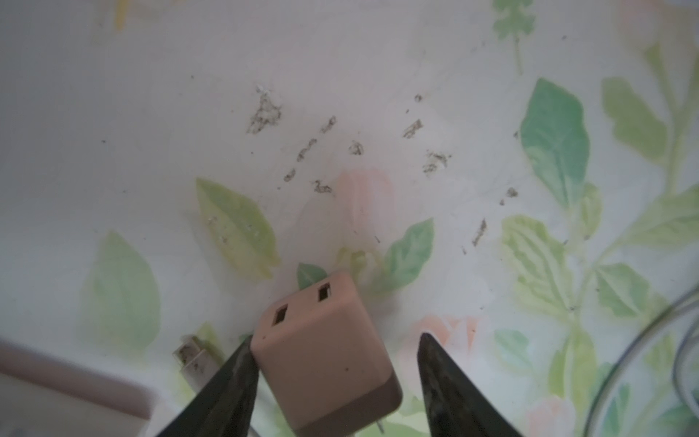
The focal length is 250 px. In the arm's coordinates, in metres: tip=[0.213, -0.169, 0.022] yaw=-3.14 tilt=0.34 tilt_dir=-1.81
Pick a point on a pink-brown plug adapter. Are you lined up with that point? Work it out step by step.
Pink-brown plug adapter: at (325, 363)
Spot straight below the gripper: (342, 350)
Gap right in the image ≈ -0.007 m
Gap up in the image ≈ 0.003 m
Image right, in the arm's axes = (cos(yaw), sin(yaw)) = (cos(-3.14), sin(-3.14)) = (-1.000, -0.002)
Image up, in the arm's axes = (-sin(yaw), cos(yaw)) = (0.002, -1.000)
Move = gap right × image right + gap up × image up = -0.007 × (-1.000, -0.002) + 0.003 × (0.002, -1.000) = (0.007, -0.003) m
Target = tip + move = (0.213, -0.169) + (0.007, -0.003) = (0.220, -0.172) m
Length of the move = √(0.007² + (-0.003)²) = 0.008 m
Lined up (within 0.02 m)? 0.008 < 0.02, so yes
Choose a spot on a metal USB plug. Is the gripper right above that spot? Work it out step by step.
Metal USB plug: at (193, 359)
Spot straight below the gripper: (342, 350)
Gap right in the image ≈ -0.061 m
Gap up in the image ≈ -0.008 m
Image right, in the arm's axes = (cos(yaw), sin(yaw)) = (cos(-3.14), sin(-3.14)) = (-1.000, -0.002)
Image up, in the arm's axes = (-sin(yaw), cos(yaw)) = (0.002, -1.000)
Move = gap right × image right + gap up × image up = -0.061 × (-1.000, -0.002) + (-0.008) × (0.002, -1.000) = (0.061, 0.008) m
Target = tip + move = (0.213, -0.169) + (0.061, 0.008) = (0.274, -0.161) m
Length of the move = √(0.061² + 0.008²) = 0.062 m
Lined up (within 0.02 m)? 0.062 ≥ 0.02, so no
